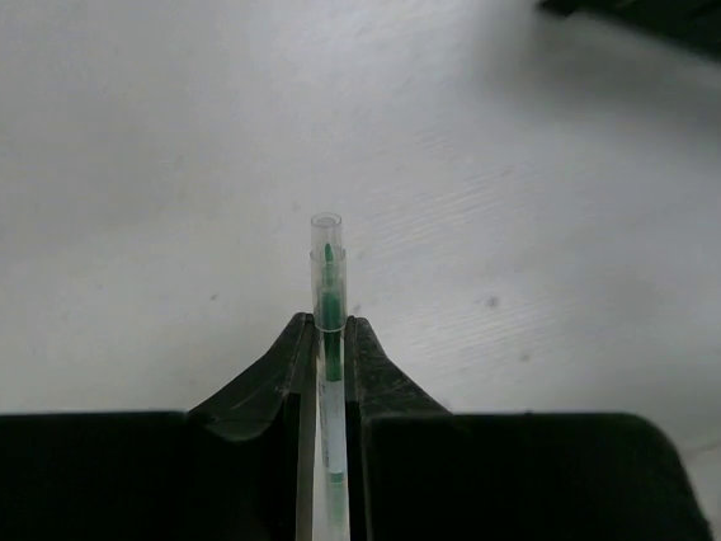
1. The point at [24, 172] from the point at [601, 351], distance? Report lengths in cm. Format: JSON
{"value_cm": 38.3}
2. Does the point at [601, 351] appear deeper in the image than the point at [109, 267]? Format: JSON
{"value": true}
3. Looking at this photo, what's the depth of the point at [707, 376]? Report lengths in cm. Format: JSON
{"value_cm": 36.5}
4. depth check: the point at [562, 236] vs the point at [24, 172], which is farther
Format: JSON
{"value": "point at [562, 236]"}
5. Quick check: how far is the point at [109, 267] from the point at [707, 376]? Report lengths in cm. Format: JSON
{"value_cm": 41.9}
6. What's the camera's distance to the point at [542, 64]? Report lengths in cm. Format: JSON
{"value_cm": 31.0}
7. How far from the camera would you say the point at [149, 258] is? Report lengths in cm. Format: JSON
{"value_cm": 29.4}
8. how far the point at [149, 258] from the point at [562, 236]
Report lengths in cm. Format: JSON
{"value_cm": 26.4}
